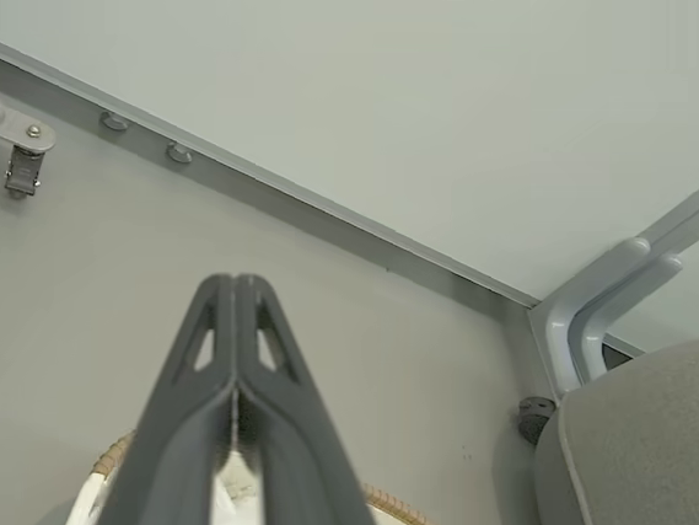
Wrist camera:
Q1. What is the depth value of the spot at (546,170) in m? Number only.
A1. 0.786

Q2. Could you work out the distance between the spot at (412,454) and the spot at (277,4) in m? Number only.
A2. 0.518

Q3. Along the viewing direction, how far away is the spot at (652,491) in m? Number only.
A3. 0.602

Q4. Camera-to-spot at (277,4) range in m? Number only.
A4. 0.612

Q5. Compare the depth of the spot at (381,1) and the spot at (412,454). Which is farther?
A5. spot at (412,454)

Q6. Is the separation between the spot at (660,177) and the camera under 0.35 m? (Y/N)
A6. N

